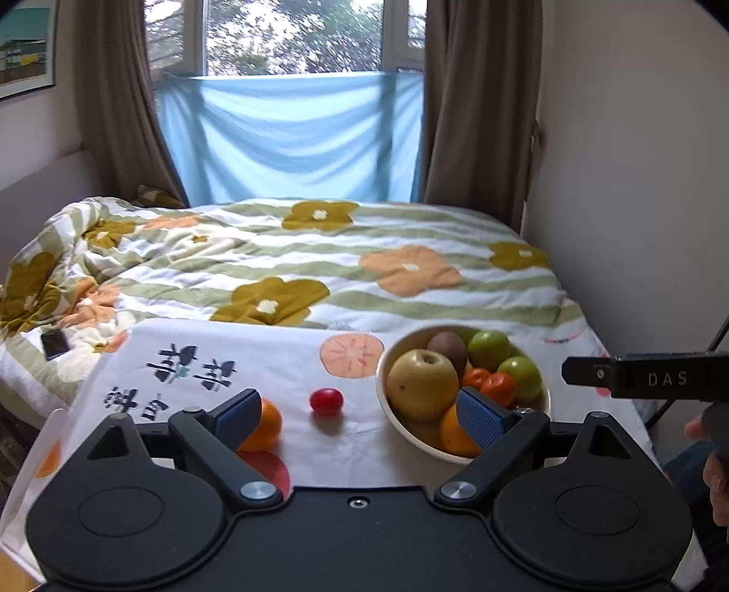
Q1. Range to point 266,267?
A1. 96.5 centimeters

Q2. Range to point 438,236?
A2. 113.0 centimeters

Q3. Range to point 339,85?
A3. 130.9 centimeters

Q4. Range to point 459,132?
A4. 126.5 centimeters

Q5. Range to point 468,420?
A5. 13.2 centimeters

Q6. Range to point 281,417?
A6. 31.8 centimeters

